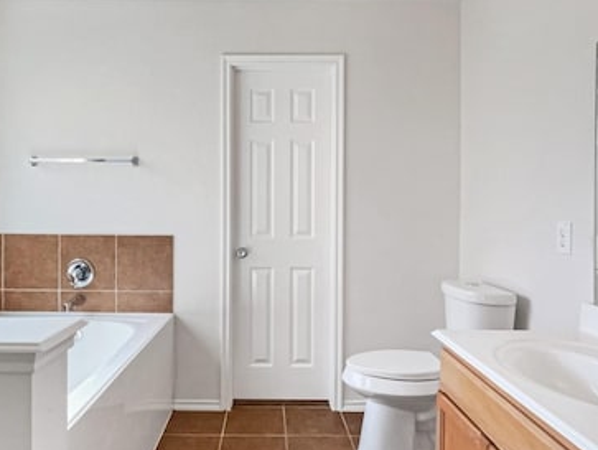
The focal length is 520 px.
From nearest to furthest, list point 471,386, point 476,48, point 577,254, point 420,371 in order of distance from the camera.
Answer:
point 471,386 < point 577,254 < point 420,371 < point 476,48

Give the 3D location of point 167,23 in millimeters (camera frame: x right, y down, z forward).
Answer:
(-762, -1148, 3015)

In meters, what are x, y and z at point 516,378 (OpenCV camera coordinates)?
(0.52, 0.37, 1.28)

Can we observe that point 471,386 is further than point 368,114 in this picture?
No

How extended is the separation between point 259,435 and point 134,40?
2.31 meters

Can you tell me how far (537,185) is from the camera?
7.17ft

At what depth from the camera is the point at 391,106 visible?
3090mm

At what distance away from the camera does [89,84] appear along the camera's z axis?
3.00m

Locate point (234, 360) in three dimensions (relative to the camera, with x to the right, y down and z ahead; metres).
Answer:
(-0.39, 0.82, 3.11)

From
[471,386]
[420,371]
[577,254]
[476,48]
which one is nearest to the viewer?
[471,386]

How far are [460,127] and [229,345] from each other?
1.84 meters

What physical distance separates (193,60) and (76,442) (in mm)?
2232

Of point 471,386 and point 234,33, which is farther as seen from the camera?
point 234,33

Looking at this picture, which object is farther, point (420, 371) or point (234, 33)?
point (234, 33)

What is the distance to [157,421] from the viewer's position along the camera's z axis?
256 cm

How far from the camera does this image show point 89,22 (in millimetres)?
3001

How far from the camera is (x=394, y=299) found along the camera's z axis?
307 centimetres

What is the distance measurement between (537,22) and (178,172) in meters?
1.92

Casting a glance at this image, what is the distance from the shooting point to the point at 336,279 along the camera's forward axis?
3.04 metres

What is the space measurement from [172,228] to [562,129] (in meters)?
2.02

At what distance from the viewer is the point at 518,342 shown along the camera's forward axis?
162 cm

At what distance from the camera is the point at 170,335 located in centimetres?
291

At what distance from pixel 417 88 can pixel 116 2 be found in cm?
180
